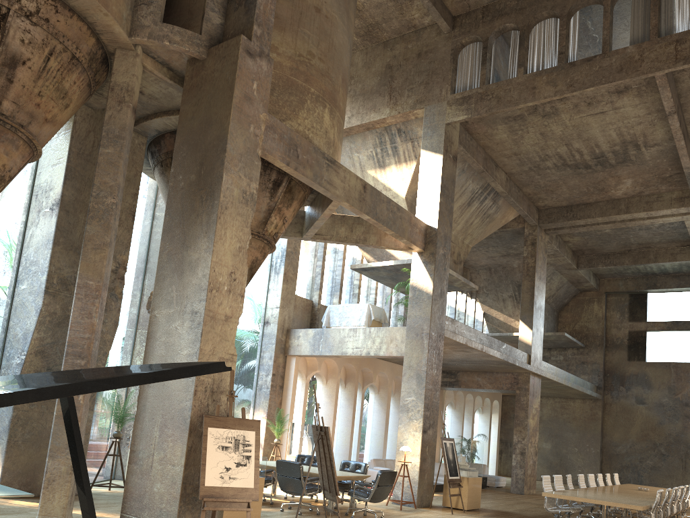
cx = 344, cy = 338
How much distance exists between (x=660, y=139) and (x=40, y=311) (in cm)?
1449

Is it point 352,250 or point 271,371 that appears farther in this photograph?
point 352,250

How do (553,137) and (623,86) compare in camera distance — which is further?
(553,137)

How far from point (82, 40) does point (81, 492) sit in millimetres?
8630

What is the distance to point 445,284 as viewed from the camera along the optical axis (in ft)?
45.3

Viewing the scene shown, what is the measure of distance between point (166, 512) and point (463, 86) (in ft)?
38.9

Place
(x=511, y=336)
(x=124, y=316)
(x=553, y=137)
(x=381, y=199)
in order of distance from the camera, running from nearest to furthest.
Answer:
1. (x=381, y=199)
2. (x=553, y=137)
3. (x=511, y=336)
4. (x=124, y=316)

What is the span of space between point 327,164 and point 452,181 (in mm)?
4598

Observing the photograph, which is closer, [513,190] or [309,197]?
[309,197]

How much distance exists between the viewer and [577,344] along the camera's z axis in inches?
1041

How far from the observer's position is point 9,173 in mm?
7822

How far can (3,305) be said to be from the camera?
4148 centimetres

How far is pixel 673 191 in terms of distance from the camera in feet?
57.6

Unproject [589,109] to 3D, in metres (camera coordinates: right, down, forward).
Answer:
(5.69, -5.33, 13.76)

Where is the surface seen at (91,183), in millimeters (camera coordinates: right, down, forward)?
(-4193, -2565, 9788)

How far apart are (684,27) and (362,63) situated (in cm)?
760

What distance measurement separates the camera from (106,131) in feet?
25.9

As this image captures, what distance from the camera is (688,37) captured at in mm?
11062

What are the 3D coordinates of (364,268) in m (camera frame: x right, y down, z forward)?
(0.56, -2.06, 17.23)

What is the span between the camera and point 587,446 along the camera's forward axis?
1035 inches

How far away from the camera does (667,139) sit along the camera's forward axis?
14711 mm

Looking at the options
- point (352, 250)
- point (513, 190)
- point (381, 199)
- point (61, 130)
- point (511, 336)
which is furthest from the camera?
point (352, 250)

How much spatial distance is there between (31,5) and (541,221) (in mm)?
16373
